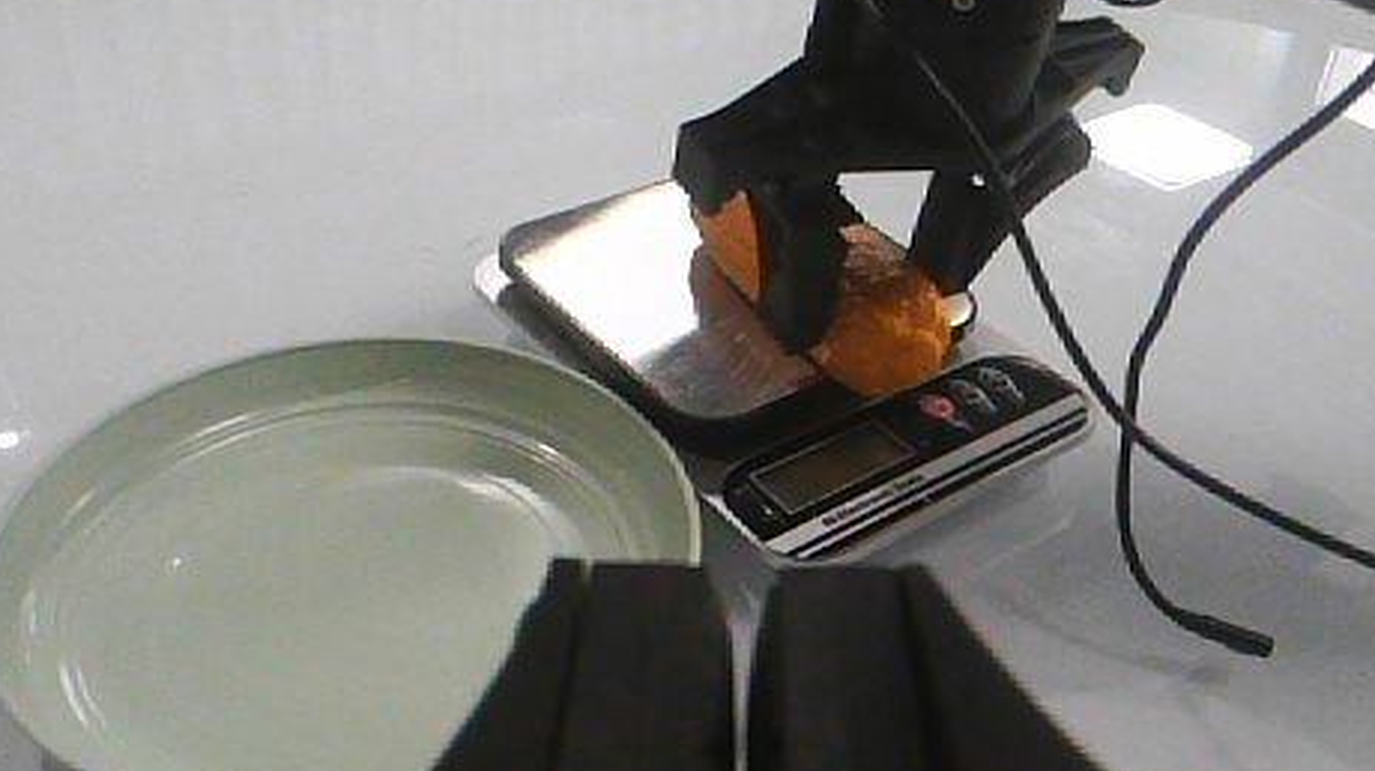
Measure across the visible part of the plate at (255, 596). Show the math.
Physical span ≈ 19.2 cm
Edge pixels: (64, 764), (552, 365)
Span in the image = √((552 − 64)² + (764 − 365)²) = 630 px
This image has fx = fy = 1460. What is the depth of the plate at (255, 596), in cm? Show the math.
Distance = focal length × physical span ÷ span in the image = 1460 × 19.2 ÷ 630 = 44.5 cm
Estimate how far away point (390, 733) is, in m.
0.390
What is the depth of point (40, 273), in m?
0.584
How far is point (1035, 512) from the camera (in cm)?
49.7
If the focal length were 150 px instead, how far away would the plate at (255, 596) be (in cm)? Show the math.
Distance = focal length × physical span ÷ span in the image = 150 × 19.2 ÷ 630 = 4.6 cm
